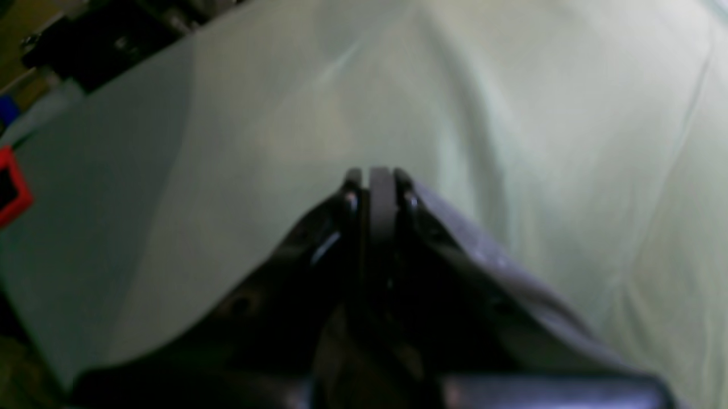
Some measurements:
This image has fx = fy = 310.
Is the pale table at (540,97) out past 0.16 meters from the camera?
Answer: yes
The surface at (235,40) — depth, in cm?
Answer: roughly 24.3 centimeters
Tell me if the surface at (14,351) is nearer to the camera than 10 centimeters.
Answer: no
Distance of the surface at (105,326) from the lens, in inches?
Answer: roughly 6.4 inches
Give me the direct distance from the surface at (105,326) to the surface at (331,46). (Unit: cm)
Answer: roughly 23.7 centimeters
